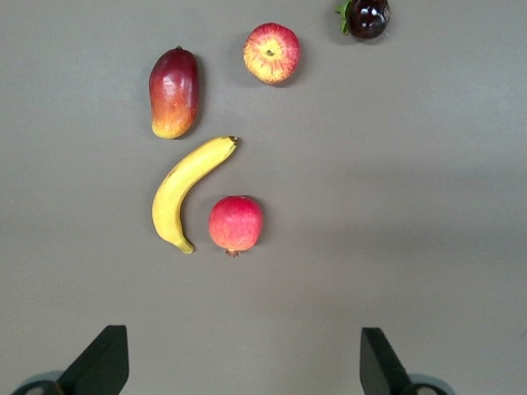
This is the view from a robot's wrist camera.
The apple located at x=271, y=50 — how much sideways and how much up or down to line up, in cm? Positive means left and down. -1.3, -21.9
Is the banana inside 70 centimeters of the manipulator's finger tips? Yes.
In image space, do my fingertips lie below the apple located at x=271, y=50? Yes.
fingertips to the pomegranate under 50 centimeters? Yes.
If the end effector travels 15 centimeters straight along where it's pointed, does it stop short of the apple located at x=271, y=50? Yes.
